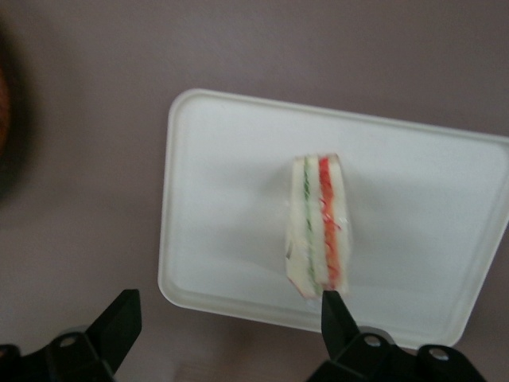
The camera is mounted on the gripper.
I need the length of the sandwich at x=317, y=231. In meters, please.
~0.145 meters.

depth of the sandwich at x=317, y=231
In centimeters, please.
~28.5 centimeters.

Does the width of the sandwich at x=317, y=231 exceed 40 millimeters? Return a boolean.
True

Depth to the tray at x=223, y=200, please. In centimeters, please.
~35.9 centimeters.

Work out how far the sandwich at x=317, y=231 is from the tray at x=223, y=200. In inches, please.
~4.9 inches.

